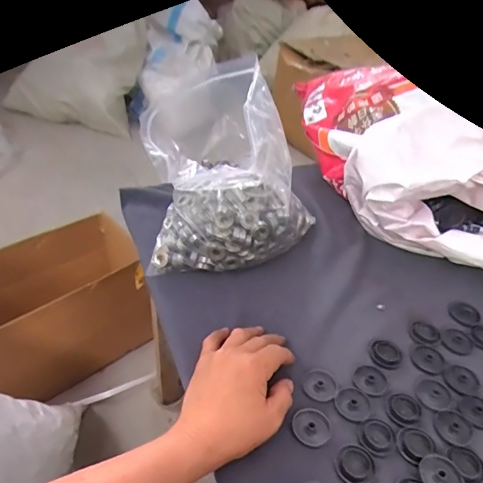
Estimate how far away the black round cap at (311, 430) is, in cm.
39.6
